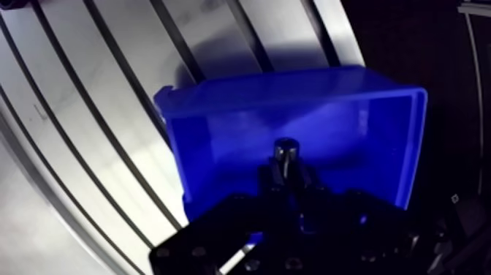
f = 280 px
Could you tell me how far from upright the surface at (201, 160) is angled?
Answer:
28°
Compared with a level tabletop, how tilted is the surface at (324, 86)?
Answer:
90°
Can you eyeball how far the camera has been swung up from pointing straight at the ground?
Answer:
25°
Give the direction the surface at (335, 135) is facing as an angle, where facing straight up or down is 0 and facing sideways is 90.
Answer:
2°
